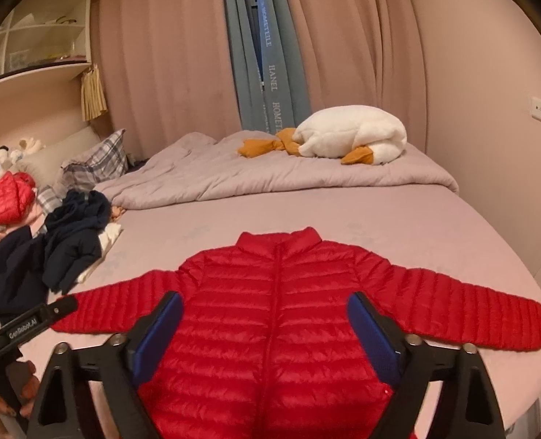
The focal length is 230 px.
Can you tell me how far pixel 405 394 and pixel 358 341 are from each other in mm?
278

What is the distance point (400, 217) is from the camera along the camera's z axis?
566 millimetres

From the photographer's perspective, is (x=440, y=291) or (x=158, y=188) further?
(x=158, y=188)

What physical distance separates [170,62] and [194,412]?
5.617 feet

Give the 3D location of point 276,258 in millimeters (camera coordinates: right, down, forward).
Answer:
(13, 82, 469)

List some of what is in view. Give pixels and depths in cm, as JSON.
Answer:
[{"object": "red jacket", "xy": [277, 324], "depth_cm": 33.2}, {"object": "white plush goose", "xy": [354, 135], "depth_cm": 76.9}]

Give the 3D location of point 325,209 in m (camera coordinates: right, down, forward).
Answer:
(0.162, -0.031, 0.658)

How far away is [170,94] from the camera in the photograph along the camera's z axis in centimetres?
126.0

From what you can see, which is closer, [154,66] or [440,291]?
[440,291]

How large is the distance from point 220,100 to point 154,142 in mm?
576

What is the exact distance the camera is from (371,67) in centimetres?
107.3

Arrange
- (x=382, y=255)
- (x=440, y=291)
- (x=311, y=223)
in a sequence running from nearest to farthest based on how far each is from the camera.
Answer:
1. (x=440, y=291)
2. (x=382, y=255)
3. (x=311, y=223)

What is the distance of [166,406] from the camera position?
0.208 m

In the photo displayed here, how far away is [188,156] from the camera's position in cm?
121.7

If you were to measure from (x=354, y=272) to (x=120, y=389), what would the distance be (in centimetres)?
41.2

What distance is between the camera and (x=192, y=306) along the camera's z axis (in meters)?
0.377

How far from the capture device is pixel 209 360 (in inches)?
10.92

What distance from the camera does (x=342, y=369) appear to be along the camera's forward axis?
0.244 m
